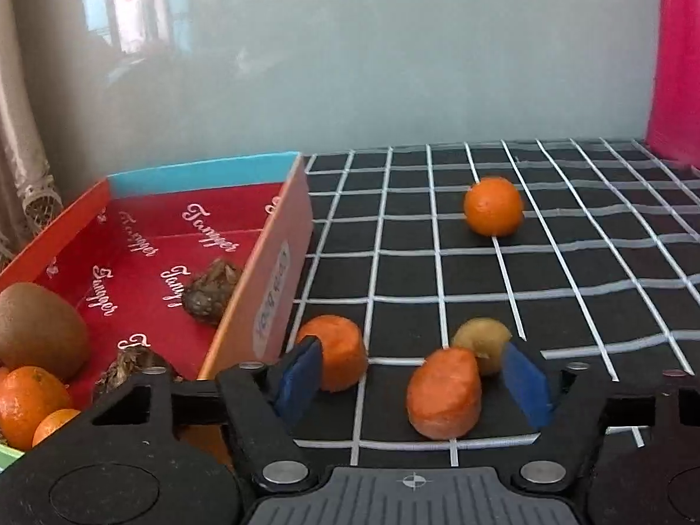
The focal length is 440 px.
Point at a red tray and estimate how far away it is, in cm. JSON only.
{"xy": [271, 269], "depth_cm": 19.6}
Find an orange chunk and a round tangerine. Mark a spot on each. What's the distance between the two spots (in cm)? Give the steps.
Orange chunk: at (445, 393), depth ≈ 15.7 cm
Round tangerine: at (493, 206), depth ≈ 27.7 cm
Difference in the image plane ≈ 8.8 cm
Depth difference = 27.7 - 15.7 = 12.0 cm
Distance = √(difference in the image plane² + depth difference²) = √(8.8² + 12.0²) = 14.9 cm
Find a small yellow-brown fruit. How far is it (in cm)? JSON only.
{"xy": [481, 344], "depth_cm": 17.8}
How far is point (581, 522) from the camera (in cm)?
4.9
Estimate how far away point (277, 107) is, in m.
0.454
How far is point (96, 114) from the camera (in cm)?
43.8
